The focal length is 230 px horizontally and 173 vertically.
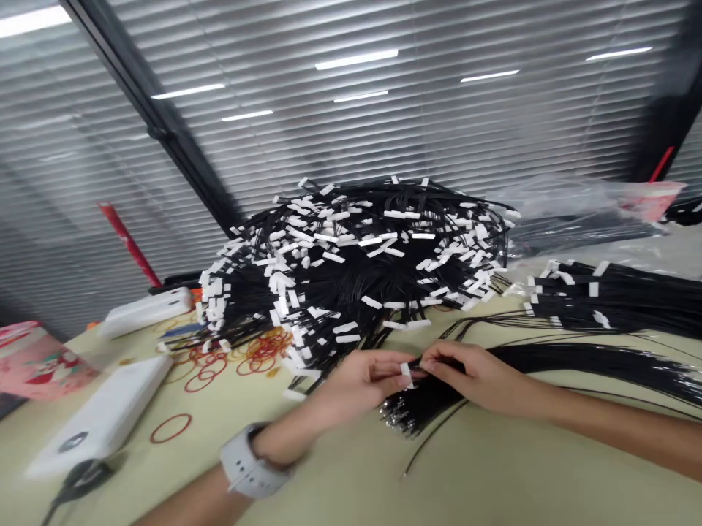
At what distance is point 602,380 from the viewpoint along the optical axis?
0.677ft

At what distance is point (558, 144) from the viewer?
461 millimetres

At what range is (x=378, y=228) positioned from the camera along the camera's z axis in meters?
0.359

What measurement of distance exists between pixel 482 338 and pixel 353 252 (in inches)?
9.60

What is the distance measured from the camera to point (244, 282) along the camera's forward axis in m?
0.477

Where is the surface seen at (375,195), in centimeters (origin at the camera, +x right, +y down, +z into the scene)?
(4.4, -15.1, 38.7)

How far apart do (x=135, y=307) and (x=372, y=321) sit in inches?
21.73

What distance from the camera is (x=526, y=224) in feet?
1.484

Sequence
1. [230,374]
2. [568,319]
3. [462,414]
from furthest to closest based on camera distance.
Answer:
1. [230,374]
2. [568,319]
3. [462,414]

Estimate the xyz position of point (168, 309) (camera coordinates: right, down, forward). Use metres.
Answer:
(-0.387, 0.131, 0.550)

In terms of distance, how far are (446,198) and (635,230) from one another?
376 millimetres

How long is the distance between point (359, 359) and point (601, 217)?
0.590m

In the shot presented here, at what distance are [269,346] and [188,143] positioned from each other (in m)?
0.591

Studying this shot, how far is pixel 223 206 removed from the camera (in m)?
0.602

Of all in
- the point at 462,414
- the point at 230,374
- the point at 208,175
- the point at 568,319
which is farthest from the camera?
the point at 208,175

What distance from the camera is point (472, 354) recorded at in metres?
0.214

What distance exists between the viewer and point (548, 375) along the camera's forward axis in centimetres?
22.5

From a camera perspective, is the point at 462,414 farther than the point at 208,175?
No

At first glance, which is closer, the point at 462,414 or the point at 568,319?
the point at 462,414

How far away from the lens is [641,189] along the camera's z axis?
0.406 m

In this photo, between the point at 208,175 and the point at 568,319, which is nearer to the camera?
the point at 568,319

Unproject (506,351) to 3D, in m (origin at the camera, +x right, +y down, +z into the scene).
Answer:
(0.195, 0.146, 0.266)

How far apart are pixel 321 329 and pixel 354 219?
0.689 feet
